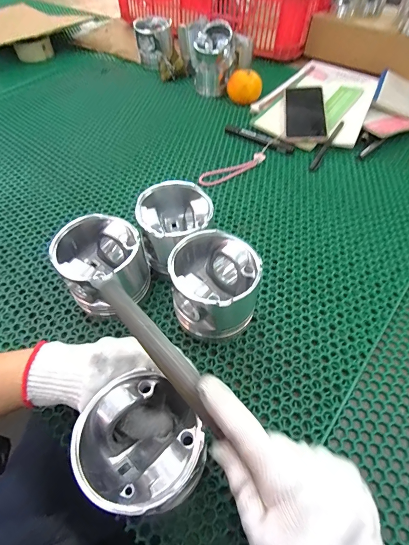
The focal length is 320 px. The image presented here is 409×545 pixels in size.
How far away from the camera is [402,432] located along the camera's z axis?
0.31m

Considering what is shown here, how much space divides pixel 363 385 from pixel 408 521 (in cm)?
11.3

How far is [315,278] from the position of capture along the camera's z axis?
1.371ft

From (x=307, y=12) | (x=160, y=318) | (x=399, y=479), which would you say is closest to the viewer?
(x=399, y=479)

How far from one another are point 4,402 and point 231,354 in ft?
0.71

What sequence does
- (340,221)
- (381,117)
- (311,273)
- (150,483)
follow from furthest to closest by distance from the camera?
(381,117) → (340,221) → (311,273) → (150,483)

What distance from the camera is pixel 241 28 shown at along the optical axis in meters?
0.83

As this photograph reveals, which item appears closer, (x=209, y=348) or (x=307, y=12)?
(x=209, y=348)

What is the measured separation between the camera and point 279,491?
186 millimetres

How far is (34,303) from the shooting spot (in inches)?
15.76

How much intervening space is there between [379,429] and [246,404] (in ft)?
0.43

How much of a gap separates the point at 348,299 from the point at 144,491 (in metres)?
0.31

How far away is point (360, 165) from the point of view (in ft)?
1.84

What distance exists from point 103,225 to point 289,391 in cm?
27.6

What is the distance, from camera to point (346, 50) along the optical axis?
30.83 inches

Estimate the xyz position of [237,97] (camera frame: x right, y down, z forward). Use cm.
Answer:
(7.3, -38.3, 69.1)

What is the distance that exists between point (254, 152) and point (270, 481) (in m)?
0.53

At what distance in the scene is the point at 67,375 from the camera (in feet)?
0.86

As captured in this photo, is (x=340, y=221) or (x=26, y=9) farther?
(x=26, y=9)

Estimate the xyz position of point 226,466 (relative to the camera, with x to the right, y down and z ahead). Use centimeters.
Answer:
(1.5, 12.8, 20.9)

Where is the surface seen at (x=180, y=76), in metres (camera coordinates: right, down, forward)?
(-0.059, -0.487, 0.783)

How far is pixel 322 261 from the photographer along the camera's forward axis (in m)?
0.43
